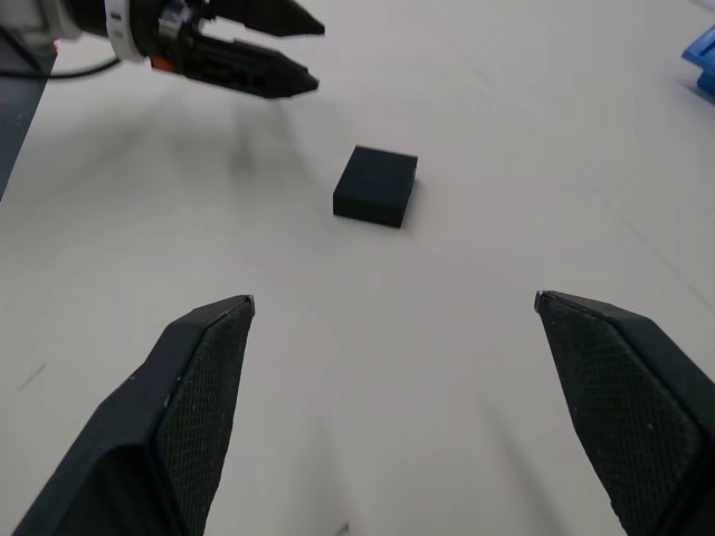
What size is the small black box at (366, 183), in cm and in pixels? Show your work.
True size ≈ 4.4 cm
Endpoints: (341, 178), (409, 193)
Apparent size = √((409 - 341)² + (193 - 178)²) = 70 px
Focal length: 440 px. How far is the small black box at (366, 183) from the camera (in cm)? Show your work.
Distance = focal length × true size / apparent size = 440 × 4.4 / 70 = 27.7 cm
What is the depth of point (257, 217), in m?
0.285
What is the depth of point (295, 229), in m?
0.281
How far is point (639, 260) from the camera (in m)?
0.279
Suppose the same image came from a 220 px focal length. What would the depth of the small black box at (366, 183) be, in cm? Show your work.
Distance = focal length × true size / apparent size = 220 × 4.4 / 70 = 13.8 cm
